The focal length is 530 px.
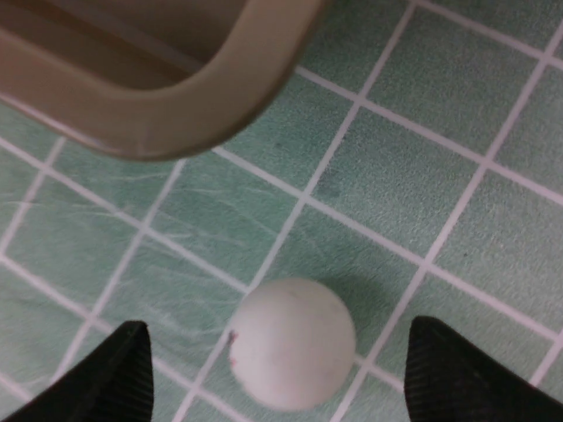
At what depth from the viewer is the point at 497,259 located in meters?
0.18

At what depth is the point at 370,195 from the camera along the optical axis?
0.19 meters

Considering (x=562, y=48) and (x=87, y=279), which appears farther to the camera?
(x=87, y=279)

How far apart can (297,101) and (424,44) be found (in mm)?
50

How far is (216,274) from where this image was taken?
20.1cm

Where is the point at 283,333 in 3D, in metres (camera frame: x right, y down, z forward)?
(0.001, 0.042, 0.180)

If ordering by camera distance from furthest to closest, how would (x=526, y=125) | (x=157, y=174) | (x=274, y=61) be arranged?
(x=157, y=174) > (x=526, y=125) > (x=274, y=61)

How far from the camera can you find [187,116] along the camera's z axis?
118 millimetres

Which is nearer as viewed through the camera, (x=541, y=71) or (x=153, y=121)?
(x=153, y=121)

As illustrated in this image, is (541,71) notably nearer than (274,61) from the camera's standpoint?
No

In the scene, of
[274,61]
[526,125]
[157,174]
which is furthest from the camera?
[157,174]

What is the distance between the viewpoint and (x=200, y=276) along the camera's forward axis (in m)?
0.20

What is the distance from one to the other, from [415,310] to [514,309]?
32 millimetres

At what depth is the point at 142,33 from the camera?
21.5 centimetres

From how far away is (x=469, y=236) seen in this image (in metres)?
0.19

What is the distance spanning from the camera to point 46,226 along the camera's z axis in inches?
8.47

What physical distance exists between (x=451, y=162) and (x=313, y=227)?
54mm

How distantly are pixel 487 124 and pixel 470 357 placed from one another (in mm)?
116

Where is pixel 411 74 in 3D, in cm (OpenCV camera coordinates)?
(4.7, -5.0, 19.7)

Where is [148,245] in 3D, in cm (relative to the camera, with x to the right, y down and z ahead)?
(-5.2, 1.4, 20.6)

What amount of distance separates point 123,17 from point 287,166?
0.09m

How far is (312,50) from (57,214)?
12.1 centimetres

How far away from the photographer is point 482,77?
193 mm
